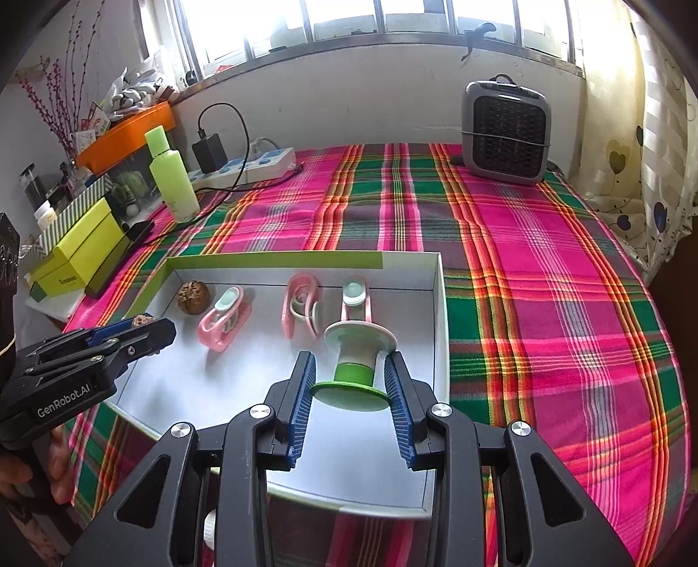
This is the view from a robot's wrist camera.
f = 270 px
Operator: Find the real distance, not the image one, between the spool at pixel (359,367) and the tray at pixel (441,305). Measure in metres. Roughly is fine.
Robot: Around 0.06 metres
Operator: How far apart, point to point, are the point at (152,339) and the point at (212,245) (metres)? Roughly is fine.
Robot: Around 0.17 metres
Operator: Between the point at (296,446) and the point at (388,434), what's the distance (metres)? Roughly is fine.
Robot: Around 0.07 metres
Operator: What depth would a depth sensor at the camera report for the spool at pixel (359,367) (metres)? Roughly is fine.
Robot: Around 0.11 metres
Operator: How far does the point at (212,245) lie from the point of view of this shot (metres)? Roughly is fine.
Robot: Around 0.28 metres
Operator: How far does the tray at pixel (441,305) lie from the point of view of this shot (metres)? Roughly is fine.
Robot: Around 0.14 metres
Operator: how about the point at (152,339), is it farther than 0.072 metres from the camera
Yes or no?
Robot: Yes
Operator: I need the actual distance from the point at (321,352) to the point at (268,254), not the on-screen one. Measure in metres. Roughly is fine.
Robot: Around 0.08 metres
